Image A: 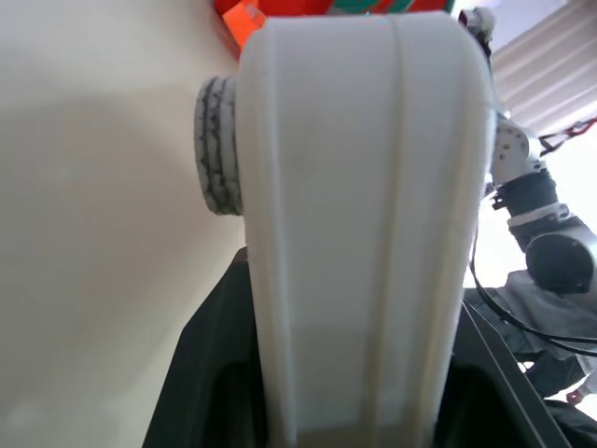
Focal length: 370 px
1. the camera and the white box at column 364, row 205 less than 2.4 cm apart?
no
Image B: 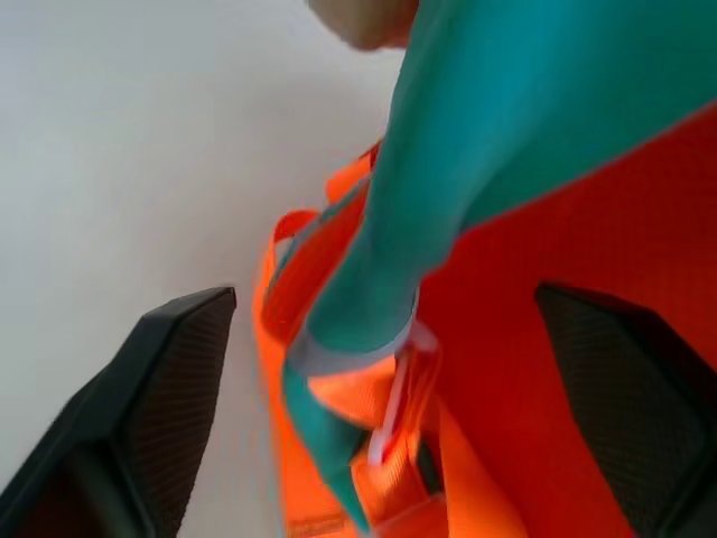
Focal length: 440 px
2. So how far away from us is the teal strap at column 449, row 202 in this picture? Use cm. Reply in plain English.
It's about 6.9 cm away.
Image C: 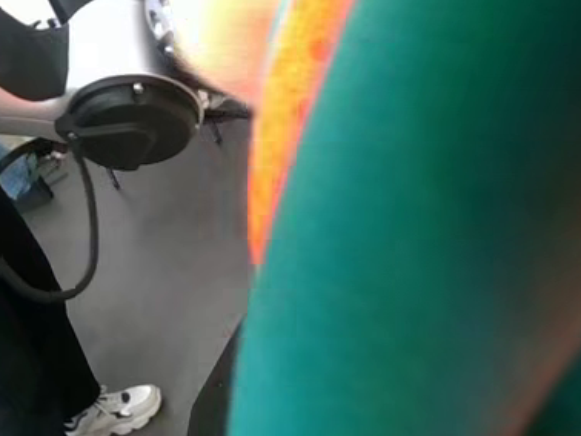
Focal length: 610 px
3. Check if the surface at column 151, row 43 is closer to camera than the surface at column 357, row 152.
no
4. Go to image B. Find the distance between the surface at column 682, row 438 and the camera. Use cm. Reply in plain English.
Looks like 6.0 cm.
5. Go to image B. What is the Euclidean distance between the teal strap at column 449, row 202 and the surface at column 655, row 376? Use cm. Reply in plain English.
Close to 4.0 cm.
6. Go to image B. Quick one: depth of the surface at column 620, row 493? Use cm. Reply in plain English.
I'd estimate 7.3 cm.
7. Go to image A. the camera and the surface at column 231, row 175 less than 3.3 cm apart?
no
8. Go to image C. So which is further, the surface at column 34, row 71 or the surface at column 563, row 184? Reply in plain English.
It would be the surface at column 34, row 71.
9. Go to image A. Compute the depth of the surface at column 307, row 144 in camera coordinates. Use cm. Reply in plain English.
5.4 cm from the camera.
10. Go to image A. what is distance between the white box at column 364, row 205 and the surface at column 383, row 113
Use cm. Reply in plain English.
About 1.4 cm, straight-line.
